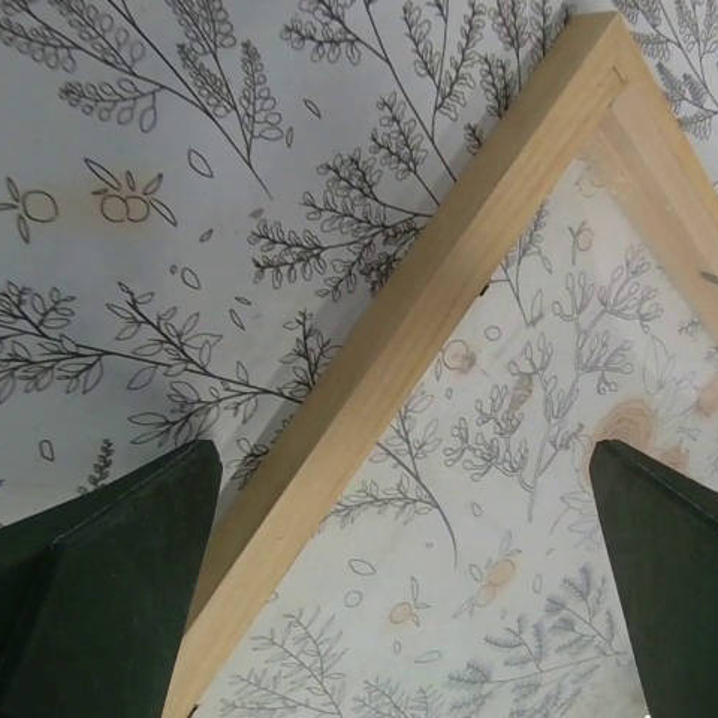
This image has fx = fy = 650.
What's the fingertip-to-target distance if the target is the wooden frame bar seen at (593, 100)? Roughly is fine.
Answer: 10 cm
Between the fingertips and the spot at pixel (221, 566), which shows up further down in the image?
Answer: the spot at pixel (221, 566)
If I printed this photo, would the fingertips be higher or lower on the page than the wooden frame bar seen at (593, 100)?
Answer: lower
